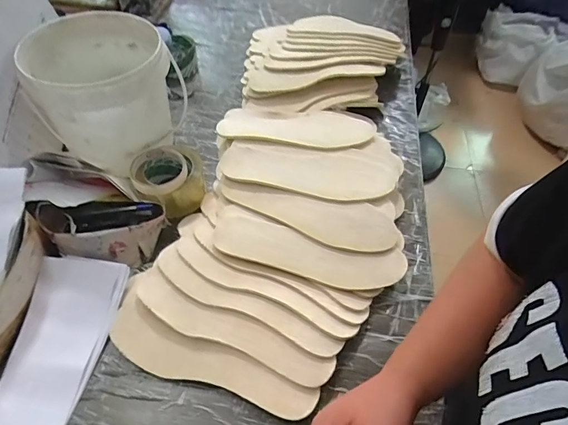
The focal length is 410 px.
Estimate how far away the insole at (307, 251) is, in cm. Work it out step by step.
Opposite edges: (213, 234), (405, 274)
Actual size ≈ 27.5 cm
Apparent size = sqrt((405 - 213)^2 + (274 - 234)^2) = 196 px
Distance = focal length * actual size / apparent size = 410 * 27.5 / 196 = 57.5 cm
